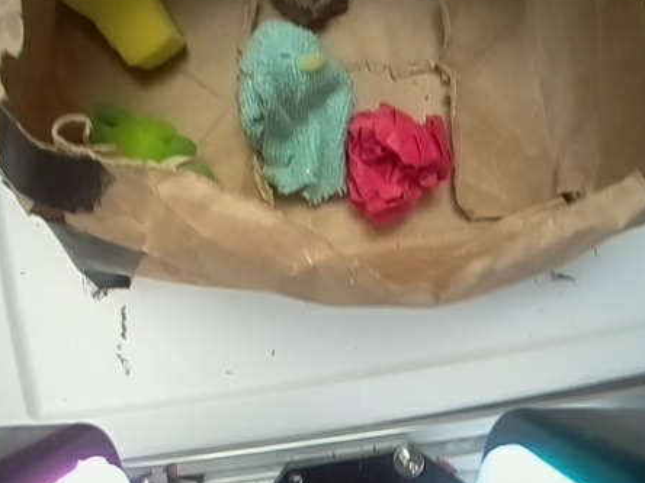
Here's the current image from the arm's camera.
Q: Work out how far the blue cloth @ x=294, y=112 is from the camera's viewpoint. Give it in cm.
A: 21.8 centimeters
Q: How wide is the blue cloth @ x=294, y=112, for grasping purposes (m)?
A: 0.053 meters
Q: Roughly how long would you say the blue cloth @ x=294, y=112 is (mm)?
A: 76 millimeters
